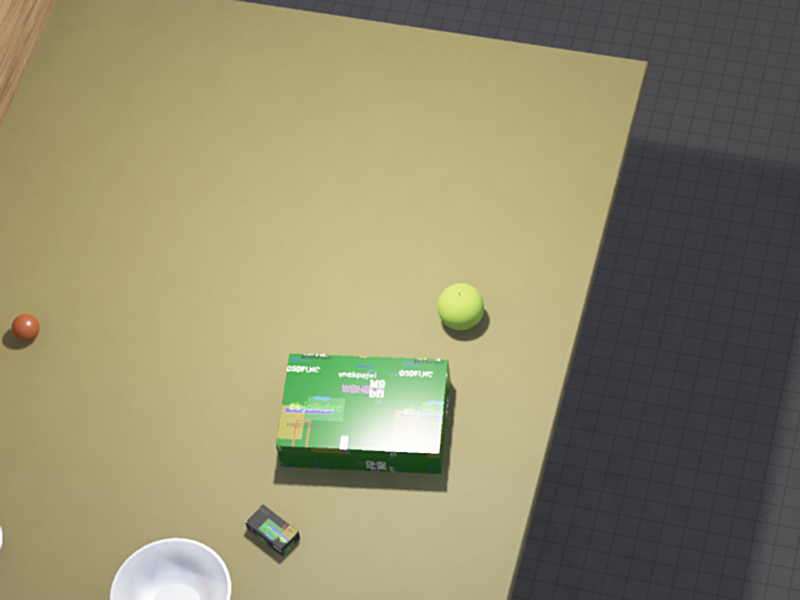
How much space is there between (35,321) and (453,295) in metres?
0.63

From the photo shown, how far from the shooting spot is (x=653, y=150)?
4.40 m

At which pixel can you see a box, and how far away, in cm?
(364, 413), 314.8 cm

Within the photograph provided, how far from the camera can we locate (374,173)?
3463 mm

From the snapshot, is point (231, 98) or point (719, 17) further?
point (719, 17)

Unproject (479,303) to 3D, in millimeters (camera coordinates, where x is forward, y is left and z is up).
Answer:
(3251, -117, -5)

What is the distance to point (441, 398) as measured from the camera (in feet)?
10.34

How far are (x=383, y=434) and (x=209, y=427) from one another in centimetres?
27.4

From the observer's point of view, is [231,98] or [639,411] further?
[639,411]

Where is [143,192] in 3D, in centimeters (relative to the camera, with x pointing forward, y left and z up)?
(348.0, 40.4, 16.9)

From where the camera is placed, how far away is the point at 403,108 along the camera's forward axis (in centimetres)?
353.1

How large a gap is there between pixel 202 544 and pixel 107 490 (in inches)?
7.82

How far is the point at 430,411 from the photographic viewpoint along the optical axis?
314.1cm

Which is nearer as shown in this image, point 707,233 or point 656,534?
point 656,534

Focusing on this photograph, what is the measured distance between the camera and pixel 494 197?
341.8 centimetres

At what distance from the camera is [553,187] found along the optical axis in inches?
134.64

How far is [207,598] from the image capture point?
306.7cm

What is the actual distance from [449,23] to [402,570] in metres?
1.83
